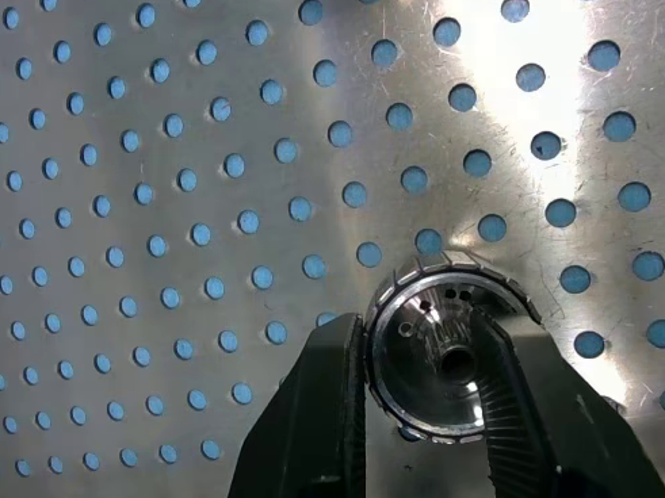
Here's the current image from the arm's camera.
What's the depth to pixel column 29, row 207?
~6.9 in
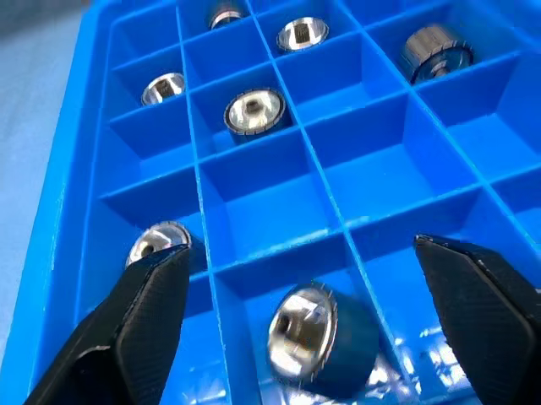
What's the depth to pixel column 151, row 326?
~2.9 in
